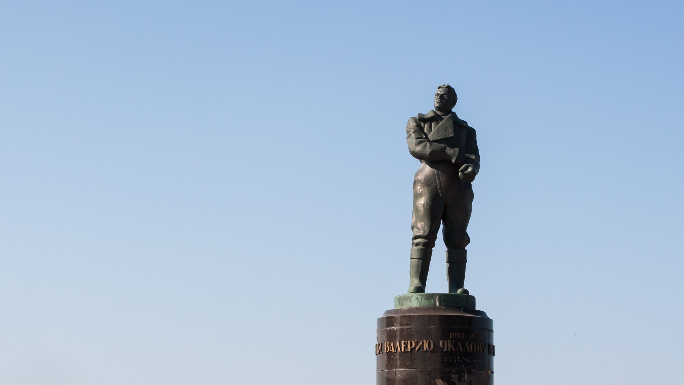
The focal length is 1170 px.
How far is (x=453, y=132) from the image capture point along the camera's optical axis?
23489 millimetres

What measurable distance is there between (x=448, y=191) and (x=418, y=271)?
5.55 feet

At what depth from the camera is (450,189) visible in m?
23.3

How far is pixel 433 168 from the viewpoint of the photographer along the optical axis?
2342cm

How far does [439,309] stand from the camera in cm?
2247

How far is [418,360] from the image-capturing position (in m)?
22.0

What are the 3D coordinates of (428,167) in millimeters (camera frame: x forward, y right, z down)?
(23482, 1733, -498)

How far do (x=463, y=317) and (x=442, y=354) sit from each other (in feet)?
2.73

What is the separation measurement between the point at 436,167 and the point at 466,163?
23.2 inches

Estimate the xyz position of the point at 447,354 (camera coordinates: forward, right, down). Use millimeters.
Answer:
(21961, 1979, 3030)

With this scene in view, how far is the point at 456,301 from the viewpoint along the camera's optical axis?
22.7 metres

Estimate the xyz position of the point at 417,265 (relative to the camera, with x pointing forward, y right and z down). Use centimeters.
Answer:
(2319, 149, 144)

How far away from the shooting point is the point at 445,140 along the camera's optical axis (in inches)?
921

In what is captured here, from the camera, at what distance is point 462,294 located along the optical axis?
75.0ft

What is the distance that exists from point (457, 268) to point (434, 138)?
2.61 m

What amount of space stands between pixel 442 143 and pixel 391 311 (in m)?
3.49

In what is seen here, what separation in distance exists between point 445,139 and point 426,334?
3.99 meters

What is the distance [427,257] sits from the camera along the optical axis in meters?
23.3
